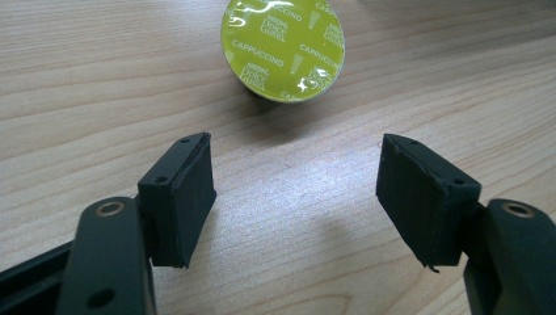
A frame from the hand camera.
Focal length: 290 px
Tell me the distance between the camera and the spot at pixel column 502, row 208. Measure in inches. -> 2.5
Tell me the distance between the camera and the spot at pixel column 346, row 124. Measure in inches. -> 5.7
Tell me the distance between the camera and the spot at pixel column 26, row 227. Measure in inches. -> 3.9
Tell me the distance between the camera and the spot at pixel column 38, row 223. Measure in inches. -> 3.9
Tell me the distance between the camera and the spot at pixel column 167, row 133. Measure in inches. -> 5.0
